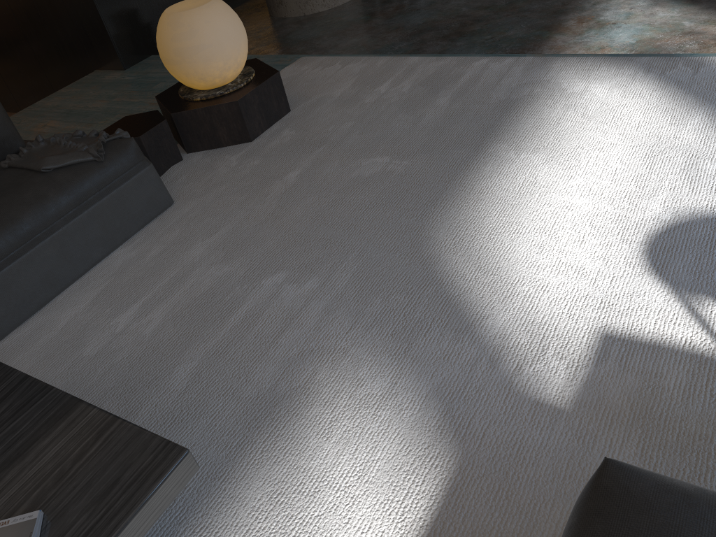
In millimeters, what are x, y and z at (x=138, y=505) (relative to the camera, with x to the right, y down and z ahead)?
(-427, 461, 1208)

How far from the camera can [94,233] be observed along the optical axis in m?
2.53

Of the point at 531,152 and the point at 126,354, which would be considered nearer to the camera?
the point at 126,354

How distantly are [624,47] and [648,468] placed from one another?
3.75 metres

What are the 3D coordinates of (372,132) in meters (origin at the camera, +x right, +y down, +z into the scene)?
(0.07, -0.66, 3.01)

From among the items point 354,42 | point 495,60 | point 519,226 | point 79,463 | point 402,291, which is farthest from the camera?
point 354,42

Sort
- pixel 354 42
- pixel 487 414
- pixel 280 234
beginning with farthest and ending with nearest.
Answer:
1. pixel 354 42
2. pixel 280 234
3. pixel 487 414

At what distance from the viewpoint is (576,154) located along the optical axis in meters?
2.47

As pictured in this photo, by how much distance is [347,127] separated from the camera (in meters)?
3.11

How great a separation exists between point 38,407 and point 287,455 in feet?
2.02

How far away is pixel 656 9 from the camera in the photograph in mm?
4749

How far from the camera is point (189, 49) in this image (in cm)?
302

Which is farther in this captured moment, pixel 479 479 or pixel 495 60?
pixel 495 60

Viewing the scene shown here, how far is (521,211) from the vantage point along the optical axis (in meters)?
2.25

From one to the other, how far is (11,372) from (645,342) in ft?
5.51

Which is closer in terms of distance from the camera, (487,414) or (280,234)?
(487,414)

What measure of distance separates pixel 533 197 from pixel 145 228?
1.65m

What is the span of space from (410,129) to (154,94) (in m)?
2.11

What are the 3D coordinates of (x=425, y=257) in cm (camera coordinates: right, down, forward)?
(23, -4, 216)

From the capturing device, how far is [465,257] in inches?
83.0

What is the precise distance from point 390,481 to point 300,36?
5450mm

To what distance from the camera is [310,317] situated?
2033 mm

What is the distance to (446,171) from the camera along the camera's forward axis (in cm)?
258
